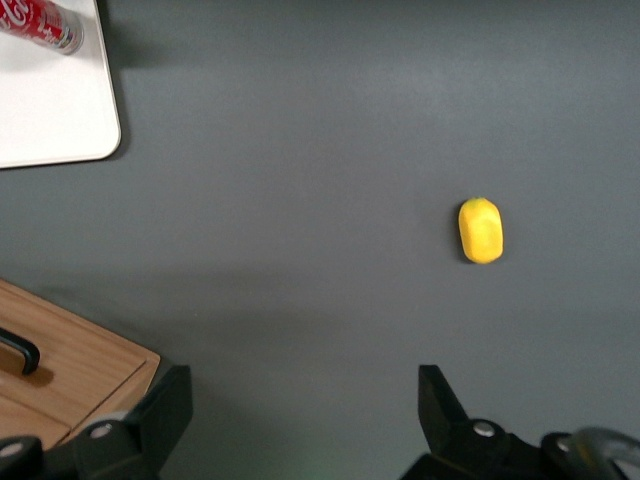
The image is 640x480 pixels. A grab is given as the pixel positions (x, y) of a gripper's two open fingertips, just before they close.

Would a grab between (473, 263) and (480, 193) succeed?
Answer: Yes

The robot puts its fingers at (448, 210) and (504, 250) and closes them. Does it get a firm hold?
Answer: Yes

